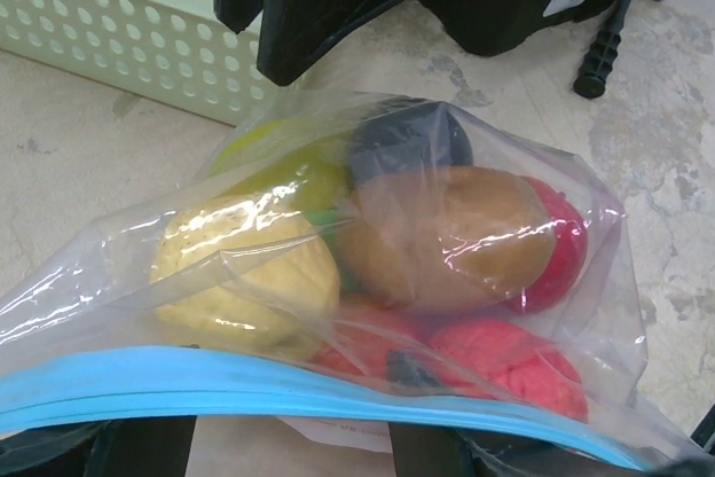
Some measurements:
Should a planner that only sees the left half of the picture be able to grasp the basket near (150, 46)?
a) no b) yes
b
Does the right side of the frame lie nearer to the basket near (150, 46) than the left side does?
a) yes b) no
b
